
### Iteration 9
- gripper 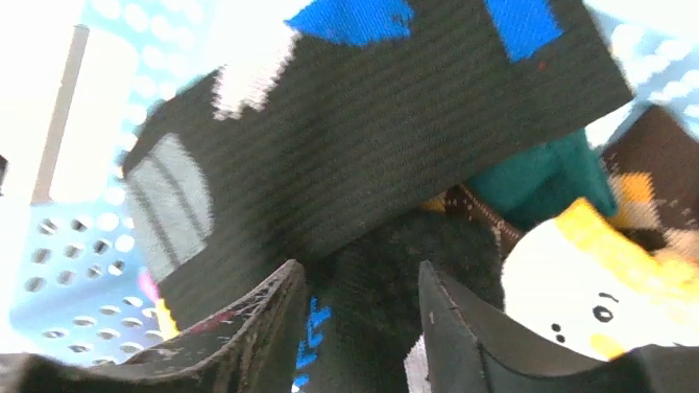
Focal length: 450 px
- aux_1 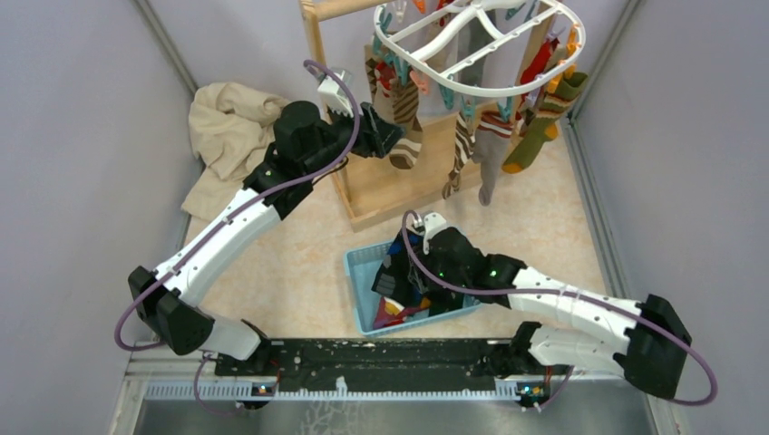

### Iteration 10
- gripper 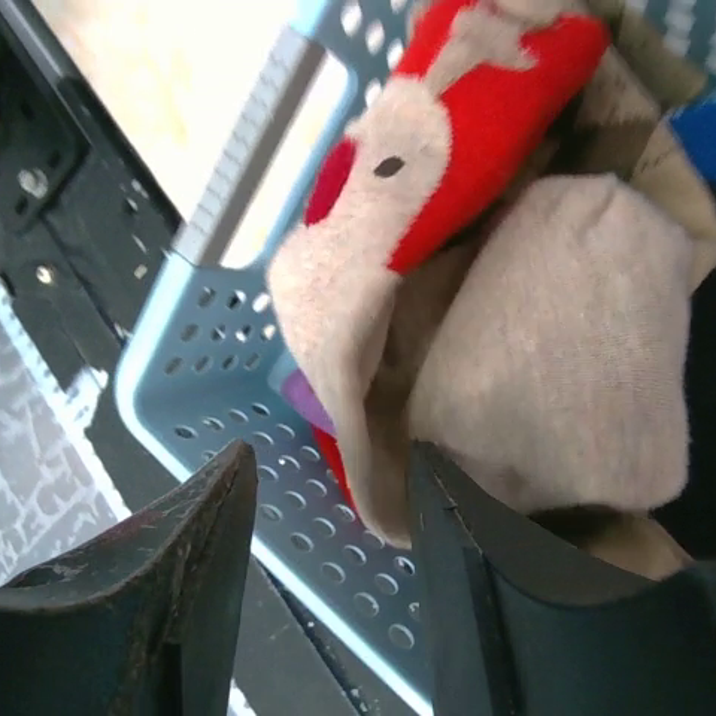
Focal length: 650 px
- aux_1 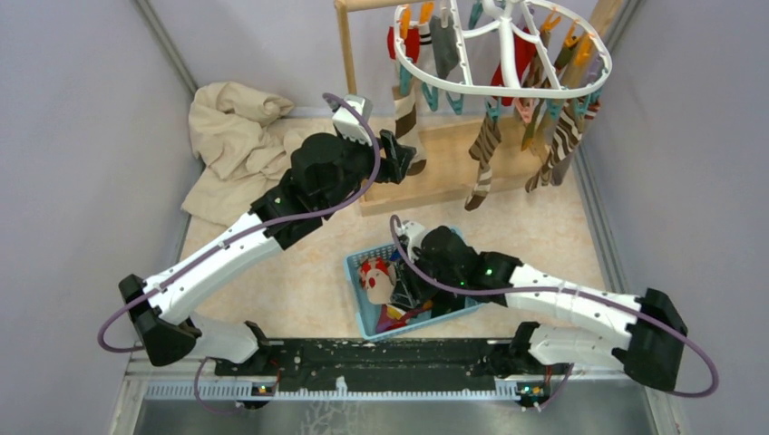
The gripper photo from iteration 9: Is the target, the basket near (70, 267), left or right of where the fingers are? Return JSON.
{"result": "left"}
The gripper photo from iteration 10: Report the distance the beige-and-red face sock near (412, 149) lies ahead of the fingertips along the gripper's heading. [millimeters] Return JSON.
{"result_mm": 43}
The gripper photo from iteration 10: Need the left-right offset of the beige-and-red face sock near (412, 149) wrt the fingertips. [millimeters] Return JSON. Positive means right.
{"right_mm": 17}
